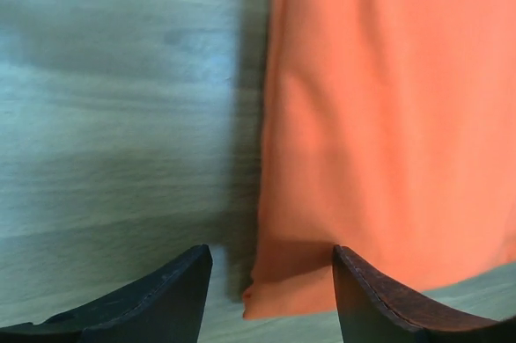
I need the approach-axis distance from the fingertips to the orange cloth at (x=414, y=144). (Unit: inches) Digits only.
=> 1.8
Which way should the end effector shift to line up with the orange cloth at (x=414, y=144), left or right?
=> right
